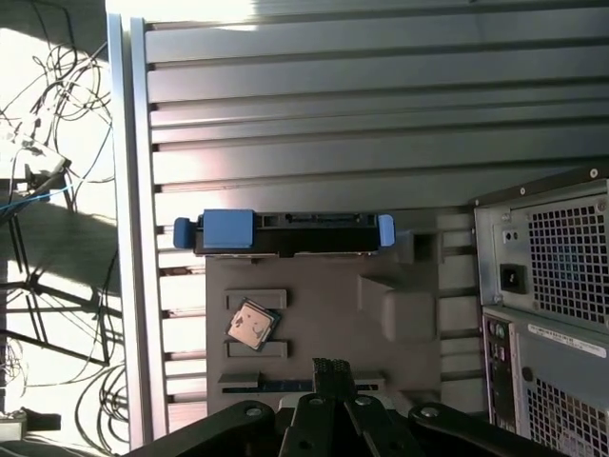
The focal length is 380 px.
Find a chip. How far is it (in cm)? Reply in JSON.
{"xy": [252, 325], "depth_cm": 33.6}
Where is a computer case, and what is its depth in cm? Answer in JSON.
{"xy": [544, 311], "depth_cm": 28.2}
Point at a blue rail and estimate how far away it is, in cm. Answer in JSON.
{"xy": [229, 231], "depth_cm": 19.9}
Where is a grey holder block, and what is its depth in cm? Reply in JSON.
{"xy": [319, 305], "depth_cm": 35.1}
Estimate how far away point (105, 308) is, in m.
1.167
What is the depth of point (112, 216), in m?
1.182
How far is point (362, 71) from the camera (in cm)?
36.8
